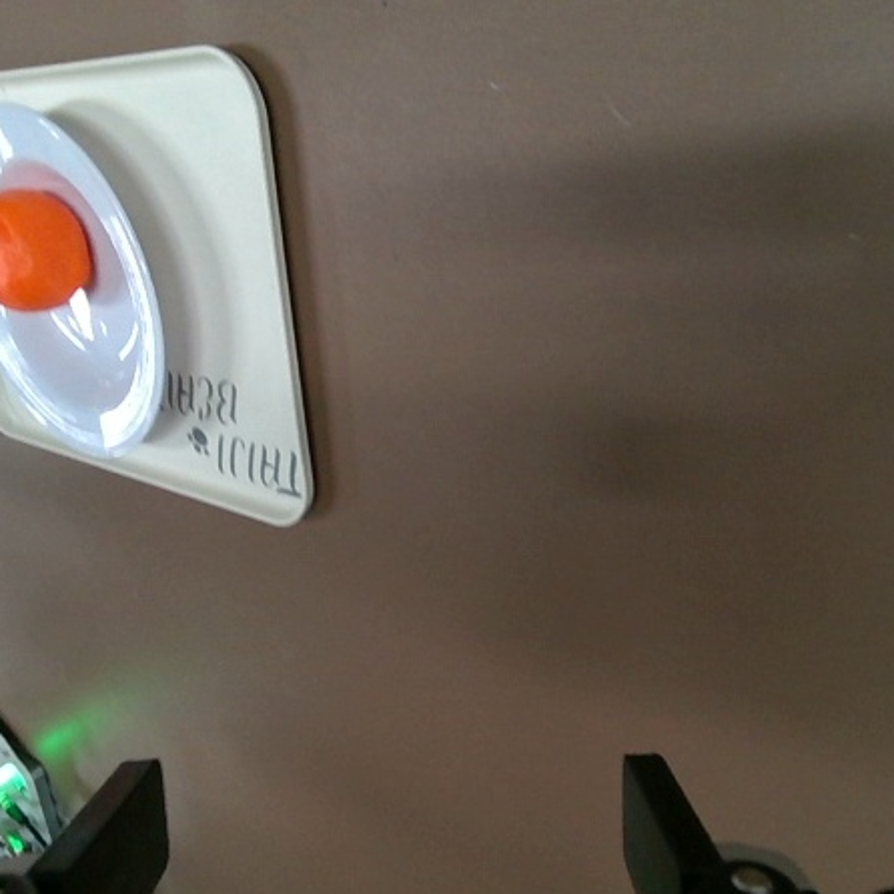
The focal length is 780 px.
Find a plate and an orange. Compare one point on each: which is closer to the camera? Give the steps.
Plate: pixel (103, 361), depth ≈ 54.4 cm
Orange: pixel (29, 247), depth ≈ 45.8 cm
Depths: 45.8 < 54.4
Closer: orange
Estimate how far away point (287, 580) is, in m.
0.53
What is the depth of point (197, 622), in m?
0.62
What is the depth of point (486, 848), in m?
0.52
